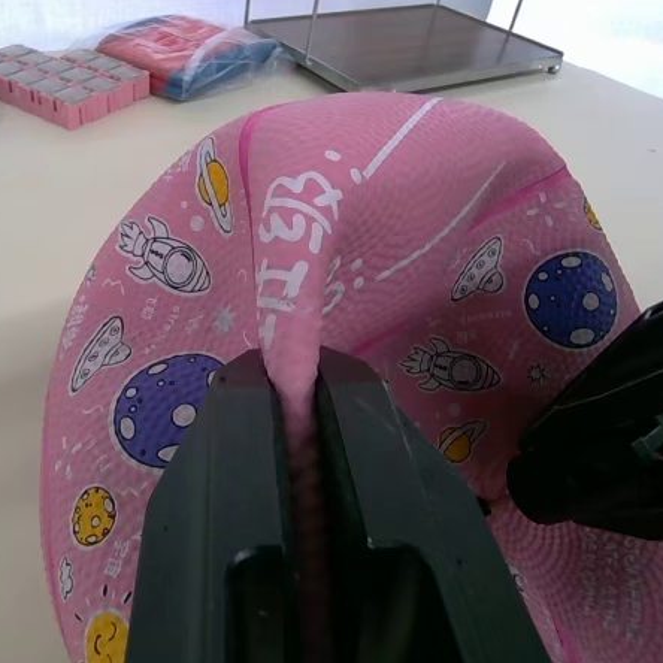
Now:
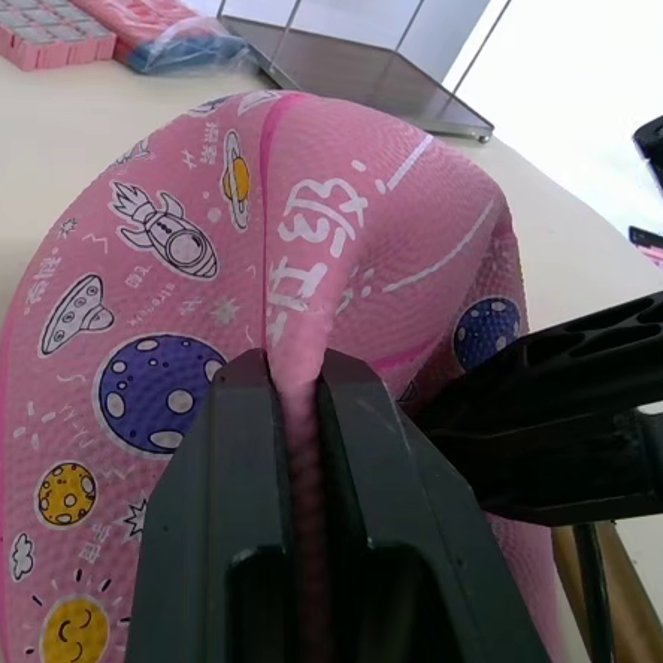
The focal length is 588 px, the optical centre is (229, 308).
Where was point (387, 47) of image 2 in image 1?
[427, 2]
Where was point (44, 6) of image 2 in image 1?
[77, 64]
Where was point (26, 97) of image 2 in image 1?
[76, 155]
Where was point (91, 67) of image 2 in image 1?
[132, 109]
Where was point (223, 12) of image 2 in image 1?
[249, 18]
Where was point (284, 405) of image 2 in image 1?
on the gripper
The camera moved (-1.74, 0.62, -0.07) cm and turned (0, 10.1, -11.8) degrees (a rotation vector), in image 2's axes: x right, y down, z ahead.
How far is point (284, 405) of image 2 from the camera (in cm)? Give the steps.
Same point in image 1: it moves with the camera, so can't triangulate
Depth by eye ≈ 8.0 cm
